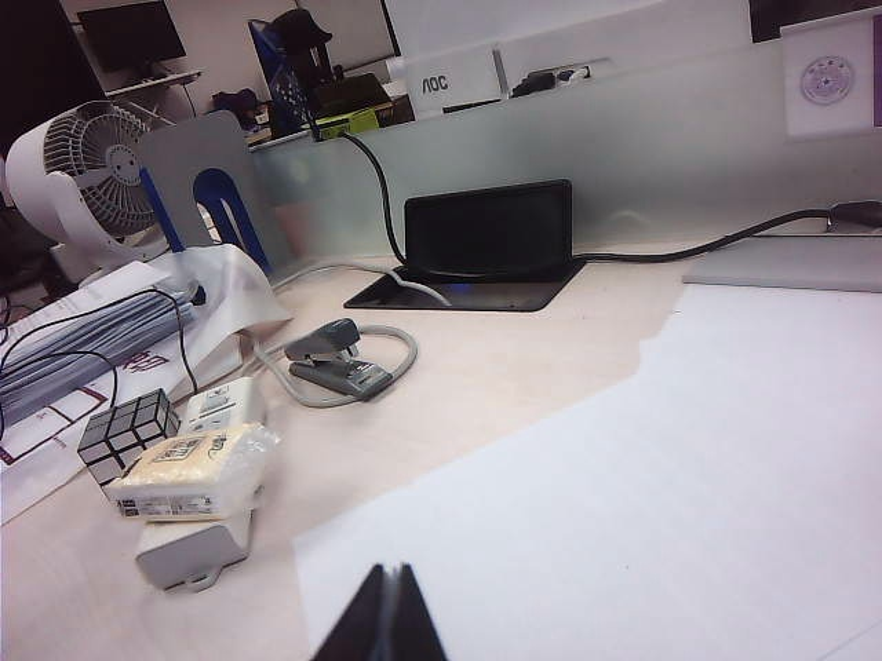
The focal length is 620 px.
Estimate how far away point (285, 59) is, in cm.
97.2
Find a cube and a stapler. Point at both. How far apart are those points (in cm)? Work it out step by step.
Cube: pixel (120, 433), depth ≈ 45.4 cm
Stapler: pixel (323, 357), depth ≈ 53.9 cm
Gap across the image ≈ 13.8 cm
Depth gap = 53.9 - 45.4 = 8.5 cm
Straight-line distance = √(gap across the image² + depth gap²) = √(13.8² + 8.5²) = 16.2 cm
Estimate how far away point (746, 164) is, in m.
0.548
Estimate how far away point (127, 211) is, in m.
0.968
